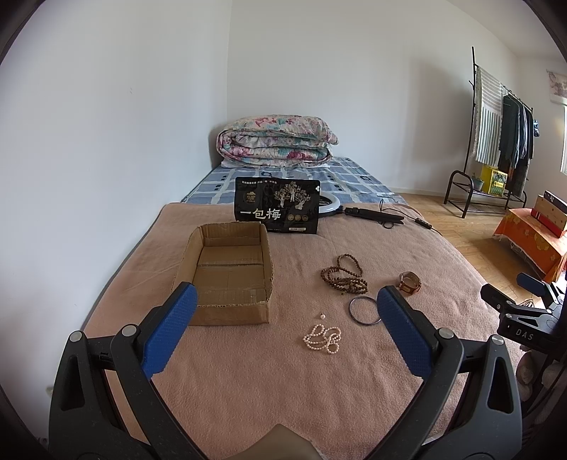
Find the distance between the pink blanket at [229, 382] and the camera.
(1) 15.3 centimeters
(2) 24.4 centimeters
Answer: (2) 24.4 centimeters
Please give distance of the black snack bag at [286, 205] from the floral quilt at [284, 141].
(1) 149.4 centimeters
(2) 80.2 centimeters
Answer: (2) 80.2 centimeters
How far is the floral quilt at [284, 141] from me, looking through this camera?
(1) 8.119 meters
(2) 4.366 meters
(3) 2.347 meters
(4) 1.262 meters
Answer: (4) 1.262 meters
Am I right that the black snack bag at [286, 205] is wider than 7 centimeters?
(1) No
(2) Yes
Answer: (2) Yes
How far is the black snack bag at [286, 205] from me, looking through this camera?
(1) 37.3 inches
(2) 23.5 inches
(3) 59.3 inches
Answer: (2) 23.5 inches
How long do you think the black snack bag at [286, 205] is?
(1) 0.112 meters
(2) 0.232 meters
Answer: (2) 0.232 meters
